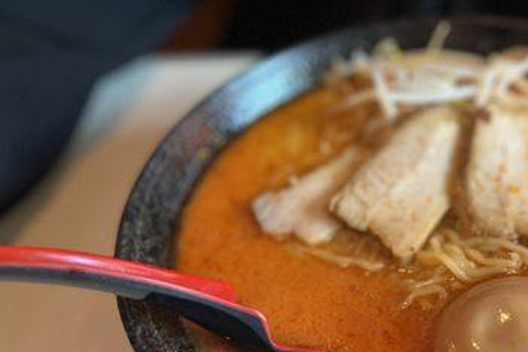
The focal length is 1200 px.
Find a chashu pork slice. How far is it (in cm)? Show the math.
Location: (403, 182)
Endpoints: (373, 232), (450, 109)
Size in pixels = √((450 − 373)² + (232 − 109)²) = 145 px
Real size ≈ 5.8 cm
Distance = focal length × real size / size in pixels = 1200 × 5.8 / 145 = 48.0 cm
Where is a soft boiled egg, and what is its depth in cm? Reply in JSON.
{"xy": [513, 333], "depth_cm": 40.6}
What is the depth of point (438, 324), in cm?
42.5
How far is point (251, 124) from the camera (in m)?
0.523
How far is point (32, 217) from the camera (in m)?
0.528
